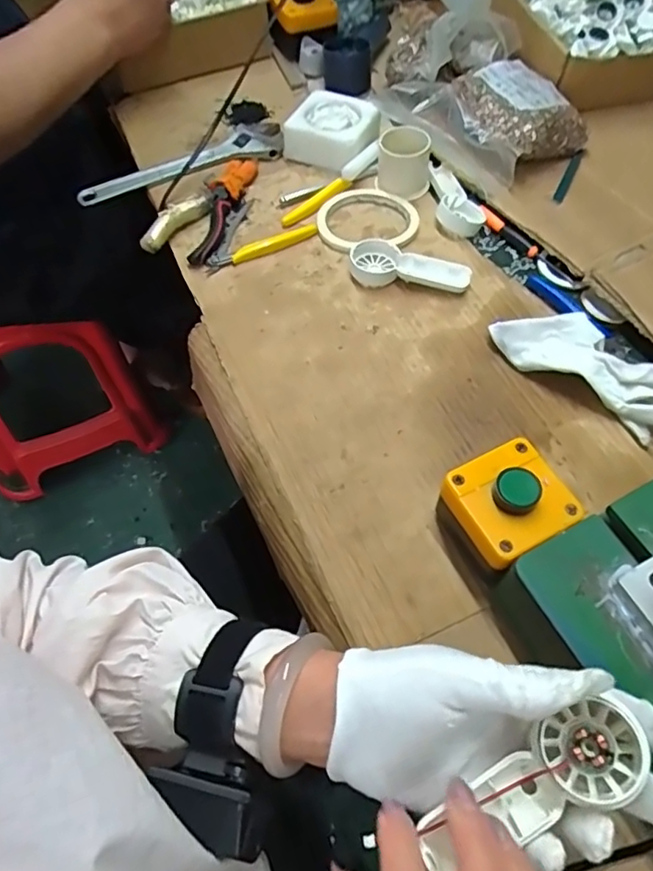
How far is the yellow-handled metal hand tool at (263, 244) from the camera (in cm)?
57.2
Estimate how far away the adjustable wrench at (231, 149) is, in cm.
63.7
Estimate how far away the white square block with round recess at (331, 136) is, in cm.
62.5
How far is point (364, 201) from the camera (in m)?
0.576
